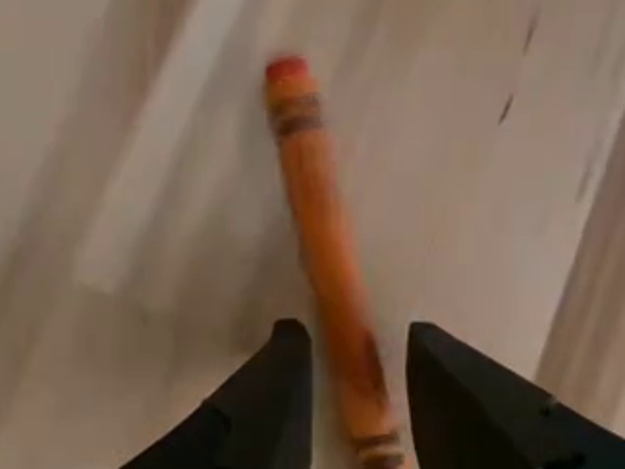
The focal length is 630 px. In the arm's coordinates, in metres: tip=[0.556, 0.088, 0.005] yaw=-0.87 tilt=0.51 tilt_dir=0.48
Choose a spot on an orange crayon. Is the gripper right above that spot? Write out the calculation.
Orange crayon: pixel (334, 282)
Going straight down, the gripper lands at: (370, 346)
Gap right in the image ≈ -0.007 m
Gap up in the image ≈ 0.011 m
Image right, in the arm's axes = (cos(yaw), sin(yaw)) = (cos(-0.87), sin(-0.87)) = (0.645, -0.764)
Image up, in the arm's axes = (-sin(yaw), cos(yaw)) = (0.764, 0.645)
Move = gap right × image right + gap up × image up = -0.007 × (0.645, -0.764) + 0.011 × (0.764, 0.645) = (0.004, 0.012) m
Goal = tip + move = (0.556, 0.088) + (0.004, 0.012) = (0.560, 0.100) m
Length of the move = √(0.004² + 0.012²) = 0.013 m
Lined up (within 0.02 m)? 0.013 < 0.02, so yes
